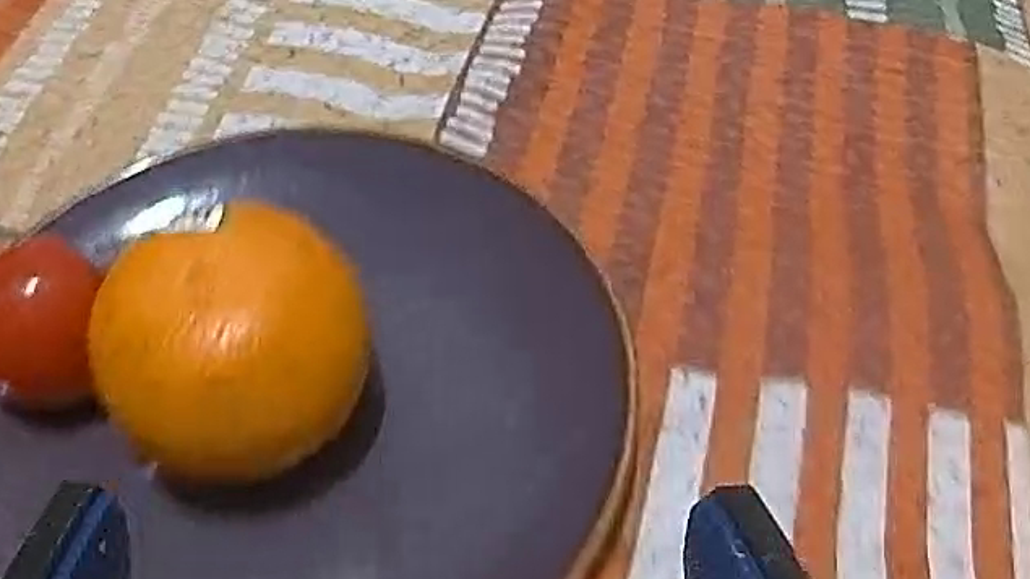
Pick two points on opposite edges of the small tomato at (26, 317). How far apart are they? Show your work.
True span ~ 4.5 cm
Edge pixels: (21, 409), (31, 237)
Apparent span = sqrt((31 - 21)**2 + (409 - 237)**2) = 172 px
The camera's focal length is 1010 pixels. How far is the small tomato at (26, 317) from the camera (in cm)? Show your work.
Distance from the camera = focal length * true span / apparent span = 1010 * 4.5 / 172 = 26.4 cm
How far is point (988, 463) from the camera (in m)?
0.23
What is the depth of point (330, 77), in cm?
35.5
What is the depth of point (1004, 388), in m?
0.24
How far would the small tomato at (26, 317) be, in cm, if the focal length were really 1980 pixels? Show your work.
Distance from the camera = focal length * true span / apparent span = 1980 * 4.5 / 172 = 51.8 cm
